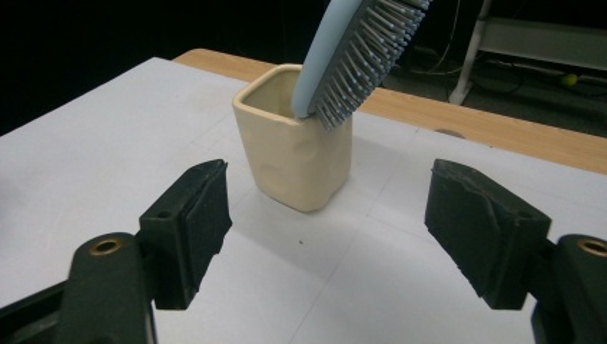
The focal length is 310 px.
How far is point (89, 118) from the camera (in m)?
0.461
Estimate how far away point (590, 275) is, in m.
0.056
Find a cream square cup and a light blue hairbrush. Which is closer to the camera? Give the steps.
Cream square cup: at (295, 148), depth ~ 23.4 cm
Light blue hairbrush: at (358, 55), depth ~ 16.0 cm
Comparison: 16.0 < 23.4
Closer: light blue hairbrush
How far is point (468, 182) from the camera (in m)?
0.085
